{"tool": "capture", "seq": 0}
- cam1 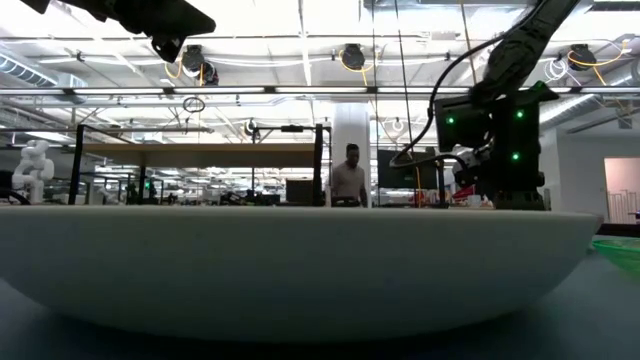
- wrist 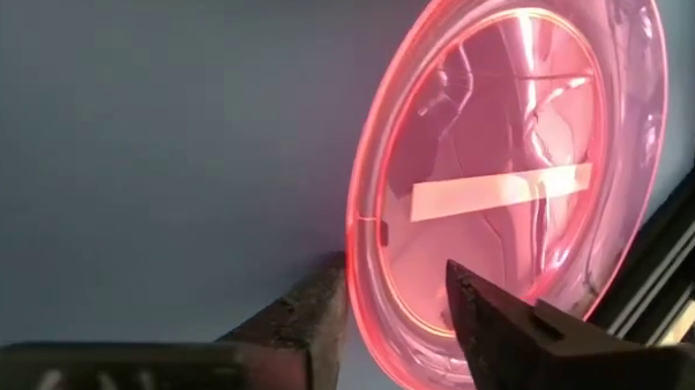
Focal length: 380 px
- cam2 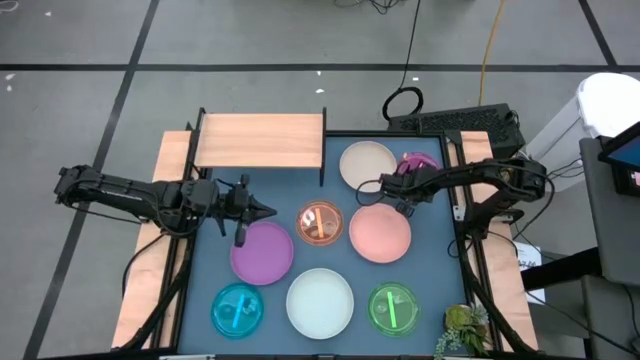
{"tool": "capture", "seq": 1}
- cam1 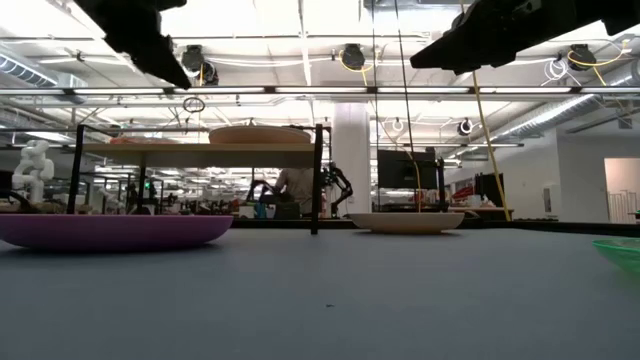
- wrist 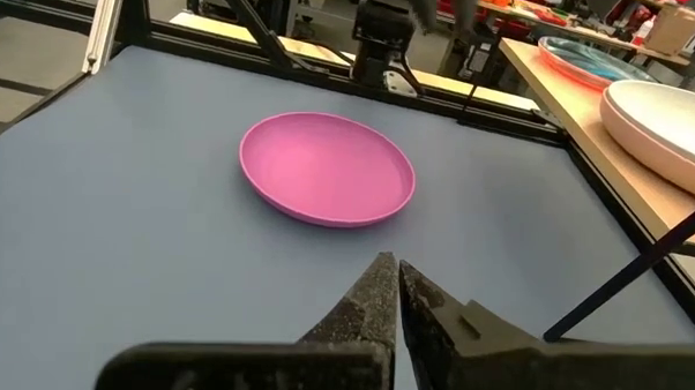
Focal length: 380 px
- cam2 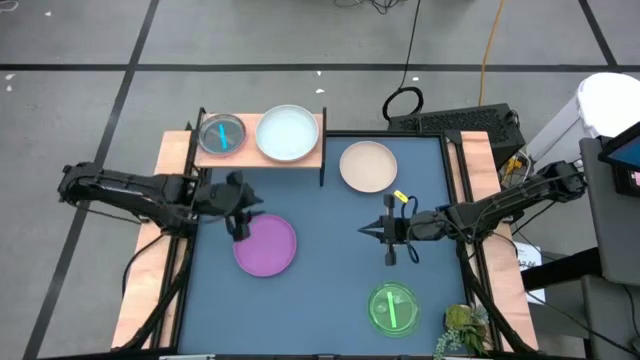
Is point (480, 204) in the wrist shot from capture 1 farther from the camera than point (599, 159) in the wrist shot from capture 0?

Yes

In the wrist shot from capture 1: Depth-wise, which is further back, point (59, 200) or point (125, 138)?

point (125, 138)

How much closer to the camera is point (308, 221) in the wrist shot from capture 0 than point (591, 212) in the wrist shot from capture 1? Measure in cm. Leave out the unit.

40.8

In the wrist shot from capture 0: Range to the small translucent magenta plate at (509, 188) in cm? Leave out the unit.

13.2

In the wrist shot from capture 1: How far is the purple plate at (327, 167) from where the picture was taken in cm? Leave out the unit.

43.5

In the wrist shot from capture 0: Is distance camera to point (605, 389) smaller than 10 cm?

Yes

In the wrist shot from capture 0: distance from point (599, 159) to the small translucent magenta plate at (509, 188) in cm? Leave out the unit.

6.1

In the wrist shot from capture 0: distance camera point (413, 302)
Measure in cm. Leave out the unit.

12.0

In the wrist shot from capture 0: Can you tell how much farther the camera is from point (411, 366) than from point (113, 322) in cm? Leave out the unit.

4.4

